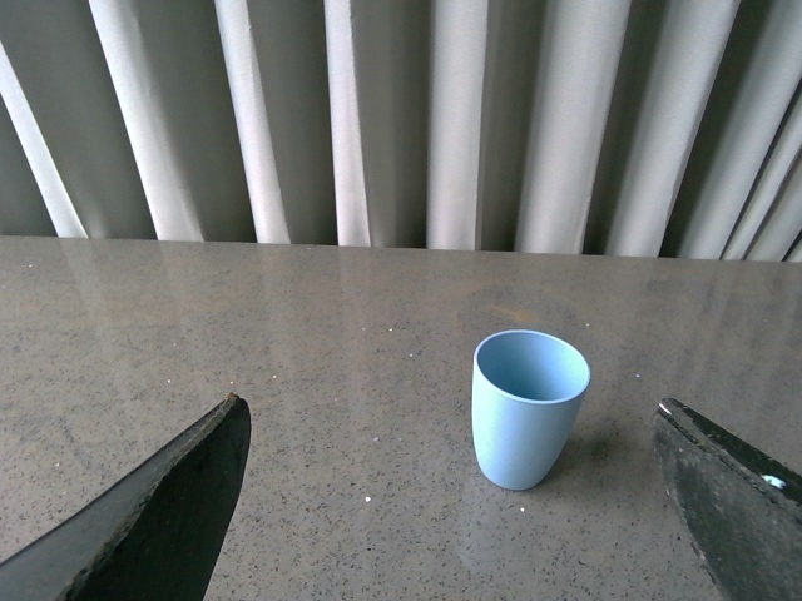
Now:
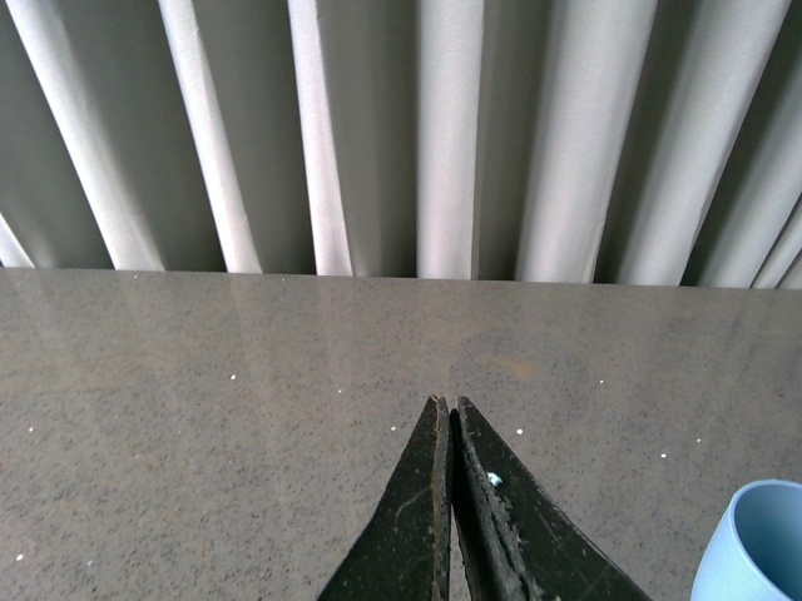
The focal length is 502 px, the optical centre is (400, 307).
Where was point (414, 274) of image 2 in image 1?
[424, 244]
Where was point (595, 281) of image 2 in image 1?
[584, 251]
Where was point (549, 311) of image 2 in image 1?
[543, 274]
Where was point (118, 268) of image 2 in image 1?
[162, 239]
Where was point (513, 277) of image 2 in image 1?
[511, 250]
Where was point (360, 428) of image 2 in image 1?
[382, 354]
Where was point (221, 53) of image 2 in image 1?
[267, 46]
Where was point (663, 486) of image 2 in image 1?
[636, 396]
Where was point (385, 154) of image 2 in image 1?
[401, 136]
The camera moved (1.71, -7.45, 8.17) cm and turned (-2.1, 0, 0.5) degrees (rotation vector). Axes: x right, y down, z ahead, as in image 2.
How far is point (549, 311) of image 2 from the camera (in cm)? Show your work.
Same point in image 1: (543, 274)
Lens distortion: small
With the camera's turn undone = (543, 274) rotated by (2.1, 0, -0.5) degrees = (543, 254)
Parallax in y = 254 − 311 = -57 px
Pixels from centre = 254 − 307 = -53 px
Depth = (focal length × move down − pixels from centre × move ahead) / parallax = (502 × (-7.45) − (-53) × 8.17) / (-57) = (-3739.9 − (-433.01)) / (-57) = -3306.89 / (-57) = 58.0 cm
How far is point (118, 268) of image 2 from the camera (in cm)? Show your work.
Same point in image 1: (162, 239)
Lens distortion: small
With the camera's turn undone = (162, 239) rotated by (2.1, 0, -0.5) degrees = (160, 222)
Parallax in y = 222 − 268 = -46 px
Pixels from centre = 222 − 307 = -85 px
Depth = (focal length × move down − pixels from centre × move ahead) / parallax = (502 × (-7.45) − (-85) × 8.17) / (-46) = (-3739.9 − (-694.45)) / (-46) = -3045.45 / (-46) = 66.2 cm
